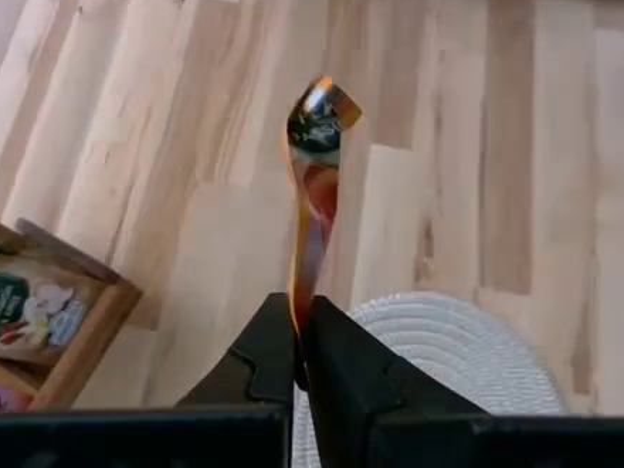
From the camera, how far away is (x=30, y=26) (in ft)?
1.21

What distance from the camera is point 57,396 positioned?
0.26m

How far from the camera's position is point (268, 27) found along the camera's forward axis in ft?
1.30

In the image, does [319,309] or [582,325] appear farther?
[582,325]

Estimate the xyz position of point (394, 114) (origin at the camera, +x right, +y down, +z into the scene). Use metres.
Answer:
(0.067, -0.098, 0.385)

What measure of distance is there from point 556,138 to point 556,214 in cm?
6.8

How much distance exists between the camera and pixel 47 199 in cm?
32.8

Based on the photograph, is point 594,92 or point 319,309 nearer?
point 319,309

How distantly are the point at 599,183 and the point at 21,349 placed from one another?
0.43 meters

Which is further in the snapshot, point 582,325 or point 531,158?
point 531,158

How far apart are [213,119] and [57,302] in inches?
7.21

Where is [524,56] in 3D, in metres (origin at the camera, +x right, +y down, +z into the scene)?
(0.182, -0.154, 0.418)

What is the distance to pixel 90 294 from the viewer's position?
271 mm

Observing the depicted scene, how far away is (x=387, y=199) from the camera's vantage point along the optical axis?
36.2 centimetres

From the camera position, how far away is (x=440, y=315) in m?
0.34

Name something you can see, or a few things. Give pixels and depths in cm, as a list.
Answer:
- wooden tray (97, 339): 28.0 cm

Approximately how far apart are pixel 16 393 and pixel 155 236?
135 millimetres

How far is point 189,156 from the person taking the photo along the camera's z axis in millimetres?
353
